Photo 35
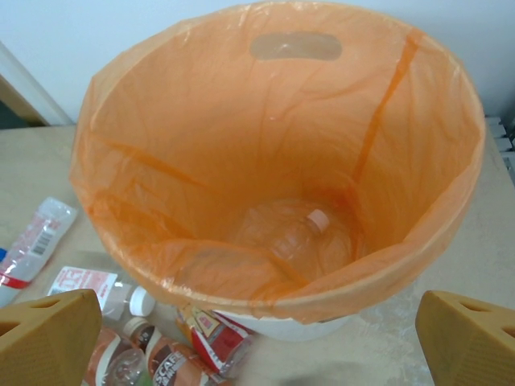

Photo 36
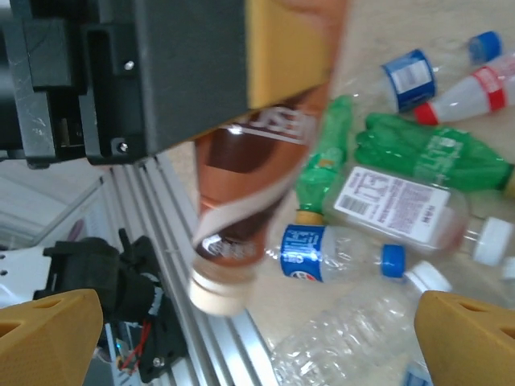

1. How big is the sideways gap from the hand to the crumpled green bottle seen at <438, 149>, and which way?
right 17.3 cm
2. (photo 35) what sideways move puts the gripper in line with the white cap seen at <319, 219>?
right 8.4 cm
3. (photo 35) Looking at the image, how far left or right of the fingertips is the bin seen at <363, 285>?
right 4.8 cm
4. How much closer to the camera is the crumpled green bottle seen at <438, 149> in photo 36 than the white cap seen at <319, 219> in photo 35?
14.2 cm
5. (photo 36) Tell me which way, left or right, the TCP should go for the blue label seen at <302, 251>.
right
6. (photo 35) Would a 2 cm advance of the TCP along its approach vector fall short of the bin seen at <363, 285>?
yes
